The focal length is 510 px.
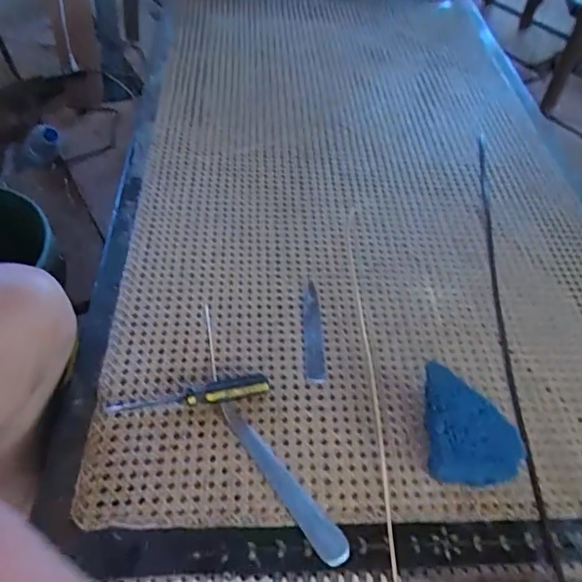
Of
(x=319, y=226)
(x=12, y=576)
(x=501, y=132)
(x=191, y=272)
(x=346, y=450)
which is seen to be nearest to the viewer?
(x=12, y=576)

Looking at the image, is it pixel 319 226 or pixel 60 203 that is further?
pixel 60 203

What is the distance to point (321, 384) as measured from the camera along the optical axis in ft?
1.86

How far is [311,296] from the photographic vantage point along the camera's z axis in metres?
0.65

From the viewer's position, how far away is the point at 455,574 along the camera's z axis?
0.46 m

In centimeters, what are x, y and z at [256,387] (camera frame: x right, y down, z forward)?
(-3.6, 10.2, 54.1)

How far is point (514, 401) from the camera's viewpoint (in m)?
0.58

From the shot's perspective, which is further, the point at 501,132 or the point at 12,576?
the point at 501,132

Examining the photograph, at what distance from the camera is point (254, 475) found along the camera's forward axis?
0.50 meters

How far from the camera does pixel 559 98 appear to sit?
5.365 feet

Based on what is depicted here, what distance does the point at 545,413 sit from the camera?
1.876ft

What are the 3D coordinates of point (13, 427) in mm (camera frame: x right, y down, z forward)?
(-270, 133, 500)

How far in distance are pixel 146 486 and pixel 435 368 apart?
1.026 ft

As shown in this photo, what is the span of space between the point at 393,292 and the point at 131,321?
0.33 metres

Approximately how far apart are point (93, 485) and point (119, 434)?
0.173ft

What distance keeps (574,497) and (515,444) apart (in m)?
0.10

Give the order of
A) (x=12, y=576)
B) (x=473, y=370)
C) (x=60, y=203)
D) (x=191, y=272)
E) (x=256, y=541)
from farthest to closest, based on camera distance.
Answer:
(x=60, y=203) → (x=191, y=272) → (x=473, y=370) → (x=256, y=541) → (x=12, y=576)

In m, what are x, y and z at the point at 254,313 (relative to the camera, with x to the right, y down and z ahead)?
(-0.046, 0.027, 0.633)

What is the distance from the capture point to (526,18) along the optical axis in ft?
6.80

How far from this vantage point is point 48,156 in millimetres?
1350

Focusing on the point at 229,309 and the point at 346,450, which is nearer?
the point at 346,450

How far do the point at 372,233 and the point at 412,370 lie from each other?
220mm

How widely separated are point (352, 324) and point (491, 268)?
9.02 inches
